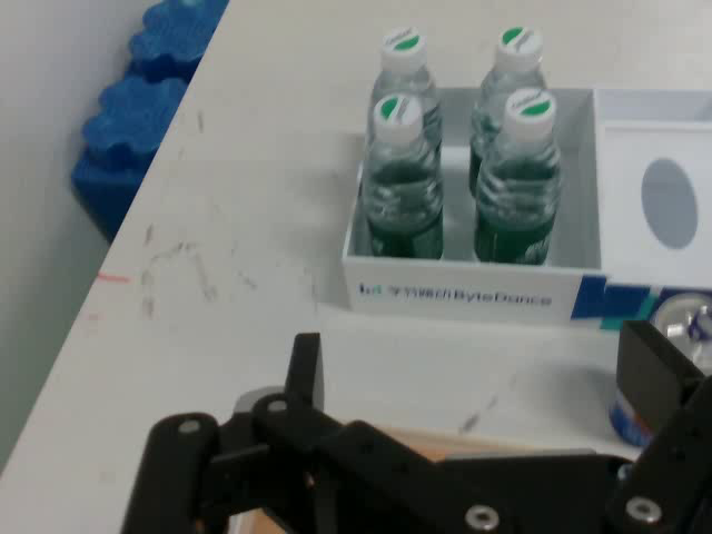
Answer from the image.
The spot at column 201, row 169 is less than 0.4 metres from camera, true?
No.
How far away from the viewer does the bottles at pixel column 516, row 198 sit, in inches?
18.3 inches.
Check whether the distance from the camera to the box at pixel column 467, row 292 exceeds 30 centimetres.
Yes.
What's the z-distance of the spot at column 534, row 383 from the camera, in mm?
521 millimetres.
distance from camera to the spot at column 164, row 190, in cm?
68.2 centimetres.
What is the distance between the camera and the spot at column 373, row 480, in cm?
10.4 centimetres.
